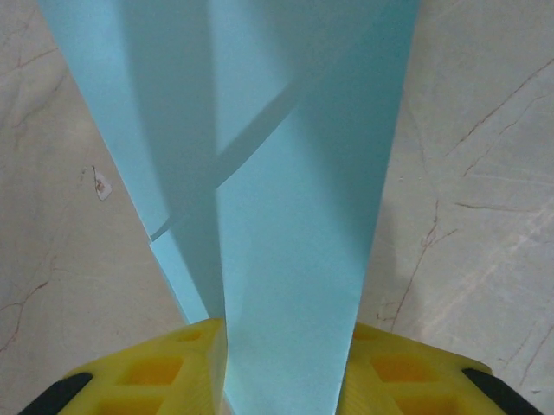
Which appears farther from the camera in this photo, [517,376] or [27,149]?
[27,149]

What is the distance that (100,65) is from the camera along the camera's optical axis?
0.114 meters

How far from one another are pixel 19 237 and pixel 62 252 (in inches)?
0.68

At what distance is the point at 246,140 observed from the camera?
105 millimetres

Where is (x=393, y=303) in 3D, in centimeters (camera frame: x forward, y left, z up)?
(9.9, -3.5, -2.8)

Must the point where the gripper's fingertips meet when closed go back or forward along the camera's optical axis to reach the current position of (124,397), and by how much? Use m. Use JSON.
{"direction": "back", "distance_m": 0.035}

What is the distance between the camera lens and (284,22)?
0.343 ft

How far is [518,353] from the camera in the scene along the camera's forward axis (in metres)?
0.094

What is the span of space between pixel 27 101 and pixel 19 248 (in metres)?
0.051

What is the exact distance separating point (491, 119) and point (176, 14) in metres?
0.102

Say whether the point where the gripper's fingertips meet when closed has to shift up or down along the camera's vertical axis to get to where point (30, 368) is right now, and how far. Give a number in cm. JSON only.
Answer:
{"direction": "down", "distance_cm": 1.8}

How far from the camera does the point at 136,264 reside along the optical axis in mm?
109

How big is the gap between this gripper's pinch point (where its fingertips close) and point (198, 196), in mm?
47

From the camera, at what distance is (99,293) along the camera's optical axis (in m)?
0.111

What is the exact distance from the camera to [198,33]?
0.354 ft

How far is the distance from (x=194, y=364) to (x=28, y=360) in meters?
0.083

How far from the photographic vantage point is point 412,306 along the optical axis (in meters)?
0.098

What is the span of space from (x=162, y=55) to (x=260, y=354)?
96mm

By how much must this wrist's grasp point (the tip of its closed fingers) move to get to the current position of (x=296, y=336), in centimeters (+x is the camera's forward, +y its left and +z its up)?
(-1.4, -0.5, 0.5)

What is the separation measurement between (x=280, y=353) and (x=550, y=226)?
8.3 cm

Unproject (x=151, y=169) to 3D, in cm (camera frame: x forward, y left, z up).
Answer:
(11.0, 3.9, 1.3)

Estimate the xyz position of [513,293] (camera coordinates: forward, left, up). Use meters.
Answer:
(0.095, -0.068, -0.024)

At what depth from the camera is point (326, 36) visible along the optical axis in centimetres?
10.3

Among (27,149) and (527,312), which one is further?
(27,149)
